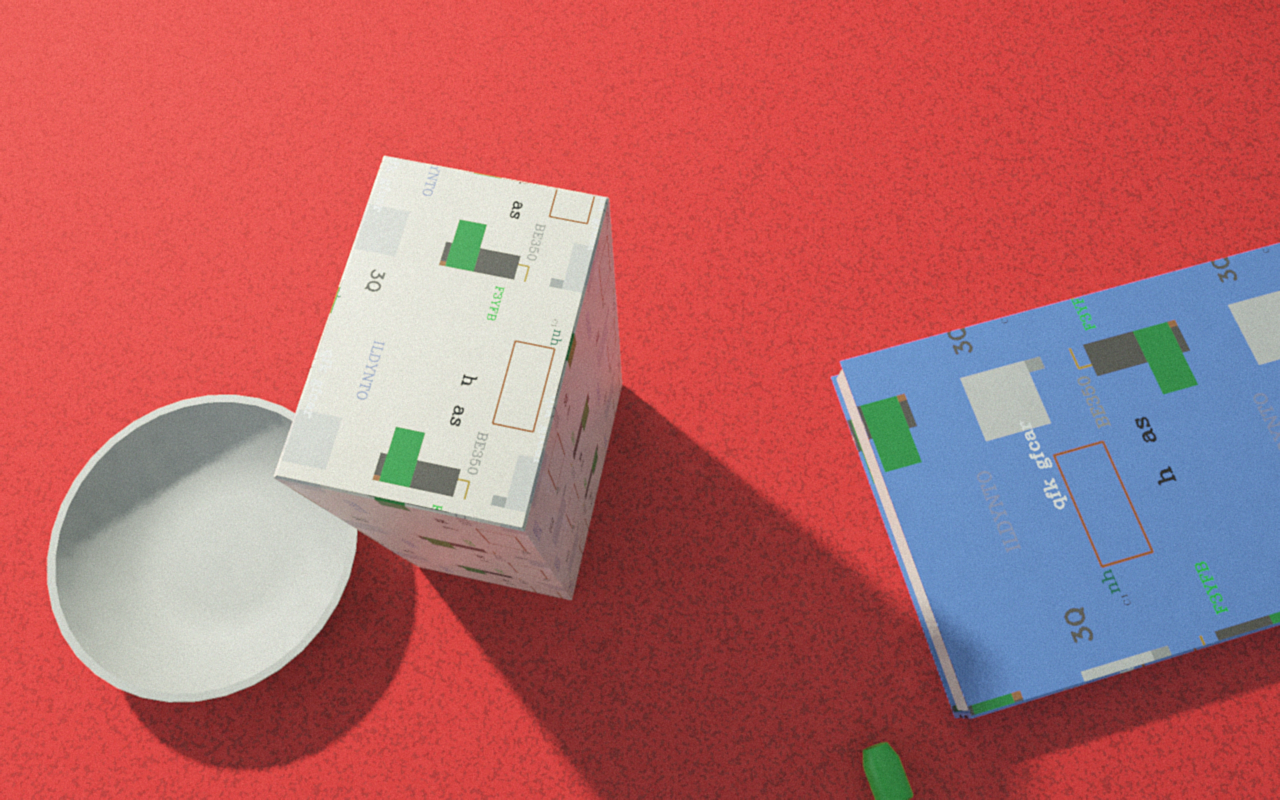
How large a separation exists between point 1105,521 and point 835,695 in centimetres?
12.8

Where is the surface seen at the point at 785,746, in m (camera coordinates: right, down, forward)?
(0.057, 0.136, 0.368)

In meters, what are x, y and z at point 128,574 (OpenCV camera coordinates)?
(-0.209, 0.071, 0.383)

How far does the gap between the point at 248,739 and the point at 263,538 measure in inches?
3.12

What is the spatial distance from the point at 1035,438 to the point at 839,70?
208 millimetres

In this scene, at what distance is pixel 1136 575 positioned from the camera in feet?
1.206

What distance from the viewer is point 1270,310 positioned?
40.2 cm

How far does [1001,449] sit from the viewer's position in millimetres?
384

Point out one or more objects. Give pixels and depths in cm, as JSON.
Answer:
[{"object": "bowl", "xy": [194, 553], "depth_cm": 38.9}]

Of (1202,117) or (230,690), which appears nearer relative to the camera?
(230,690)

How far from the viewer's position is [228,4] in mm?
481

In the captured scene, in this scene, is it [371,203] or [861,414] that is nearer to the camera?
[371,203]

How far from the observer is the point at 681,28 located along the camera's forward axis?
0.475 m

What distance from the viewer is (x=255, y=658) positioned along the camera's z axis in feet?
1.199

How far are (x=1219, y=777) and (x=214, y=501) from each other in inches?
16.52

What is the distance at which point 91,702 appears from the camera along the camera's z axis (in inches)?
14.76

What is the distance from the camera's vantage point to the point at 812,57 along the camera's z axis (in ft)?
1.539

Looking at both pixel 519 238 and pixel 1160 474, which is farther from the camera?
pixel 1160 474
